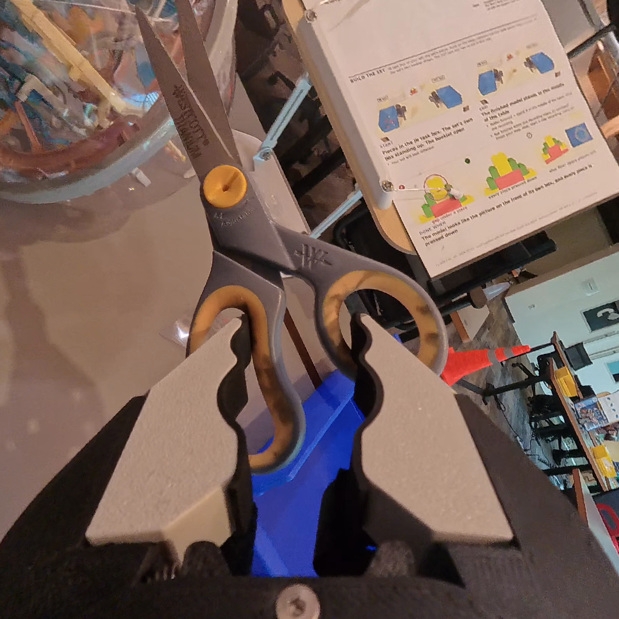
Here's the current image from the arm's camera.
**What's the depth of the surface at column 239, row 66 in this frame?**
2.446 meters

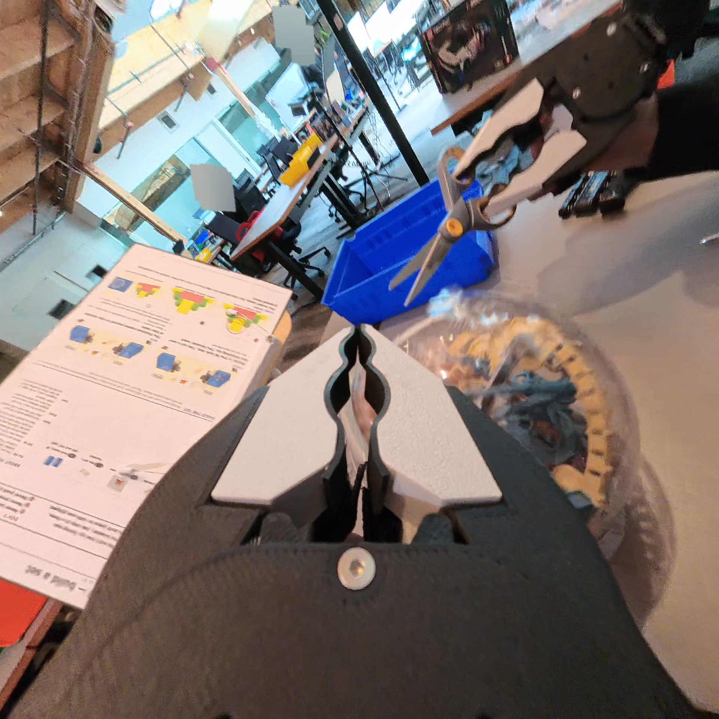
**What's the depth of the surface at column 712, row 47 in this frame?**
1.302 meters

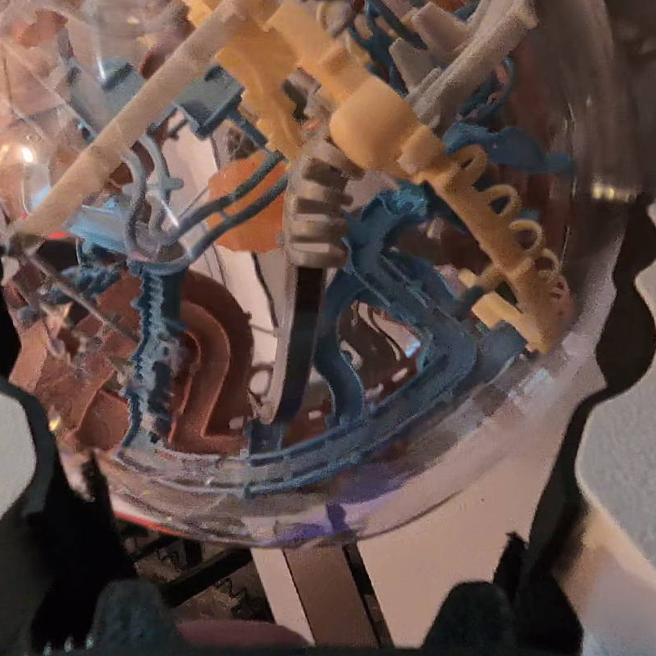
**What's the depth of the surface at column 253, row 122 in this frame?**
0.110 meters

